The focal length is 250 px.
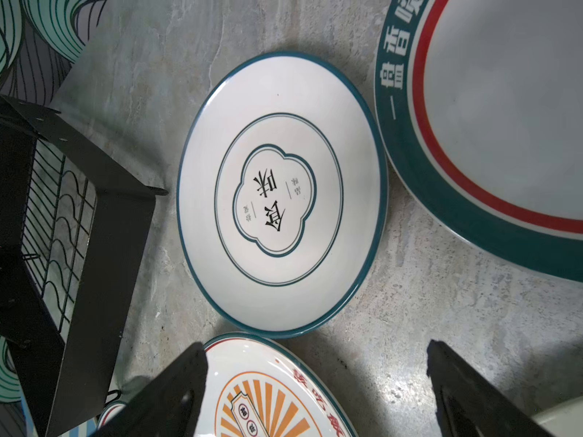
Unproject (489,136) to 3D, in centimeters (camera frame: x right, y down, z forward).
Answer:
(11.7, -4.5, 13.4)

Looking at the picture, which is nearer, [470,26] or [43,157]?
[470,26]

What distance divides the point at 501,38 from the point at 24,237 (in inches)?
31.03

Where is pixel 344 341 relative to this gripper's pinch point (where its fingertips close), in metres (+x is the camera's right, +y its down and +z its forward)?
(0.031, 0.036, 0.087)

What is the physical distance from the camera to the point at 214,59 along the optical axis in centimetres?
26.7

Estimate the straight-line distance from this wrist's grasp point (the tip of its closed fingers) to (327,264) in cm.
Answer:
9.9

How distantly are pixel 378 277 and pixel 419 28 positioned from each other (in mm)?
151

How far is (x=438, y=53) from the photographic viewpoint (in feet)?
0.476

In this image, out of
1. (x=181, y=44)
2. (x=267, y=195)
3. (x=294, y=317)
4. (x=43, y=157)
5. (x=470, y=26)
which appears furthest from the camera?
(x=43, y=157)

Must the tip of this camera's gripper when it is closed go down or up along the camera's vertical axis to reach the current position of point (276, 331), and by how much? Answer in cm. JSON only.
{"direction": "down", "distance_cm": 3.5}

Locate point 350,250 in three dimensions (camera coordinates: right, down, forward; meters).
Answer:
(0.044, 0.022, 0.177)

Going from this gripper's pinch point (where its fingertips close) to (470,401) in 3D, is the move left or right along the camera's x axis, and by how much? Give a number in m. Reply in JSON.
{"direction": "right", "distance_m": 0.042}

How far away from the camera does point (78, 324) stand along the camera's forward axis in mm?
267

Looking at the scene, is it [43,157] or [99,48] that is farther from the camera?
[43,157]

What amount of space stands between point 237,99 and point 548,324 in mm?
269

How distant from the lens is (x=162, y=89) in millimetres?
316

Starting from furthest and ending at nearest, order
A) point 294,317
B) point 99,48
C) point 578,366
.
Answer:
point 99,48
point 294,317
point 578,366

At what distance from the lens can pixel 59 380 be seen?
11.02 inches

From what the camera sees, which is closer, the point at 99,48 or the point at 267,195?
the point at 267,195

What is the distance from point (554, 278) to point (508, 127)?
0.079 meters

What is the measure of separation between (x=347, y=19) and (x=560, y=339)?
9.24 inches

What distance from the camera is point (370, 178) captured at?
0.561 feet

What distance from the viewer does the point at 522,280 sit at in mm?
126

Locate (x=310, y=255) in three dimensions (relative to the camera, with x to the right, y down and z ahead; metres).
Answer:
(0.017, 0.028, 0.199)

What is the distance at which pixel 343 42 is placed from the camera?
18.6 cm

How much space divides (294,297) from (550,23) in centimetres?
22.7

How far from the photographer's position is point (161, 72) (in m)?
0.317
